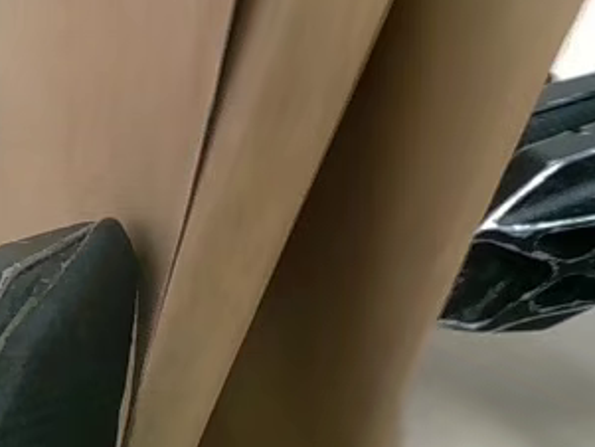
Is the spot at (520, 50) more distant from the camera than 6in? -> Nope.
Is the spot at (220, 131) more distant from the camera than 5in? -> Nope.
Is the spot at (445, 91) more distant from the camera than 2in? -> Yep.
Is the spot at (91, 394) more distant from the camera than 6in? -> Nope.
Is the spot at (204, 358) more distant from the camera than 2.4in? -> Yep.
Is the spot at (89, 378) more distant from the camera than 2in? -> Yep.
